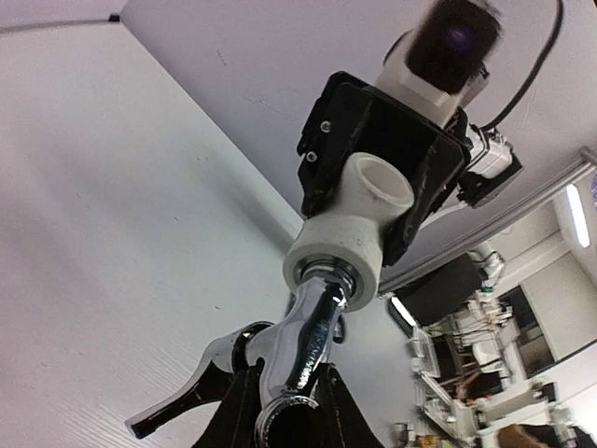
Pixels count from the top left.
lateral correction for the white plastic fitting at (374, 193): Right
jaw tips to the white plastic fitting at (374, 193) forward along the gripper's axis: 0.048 metres
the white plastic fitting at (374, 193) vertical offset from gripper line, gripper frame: Up: 0.045 metres
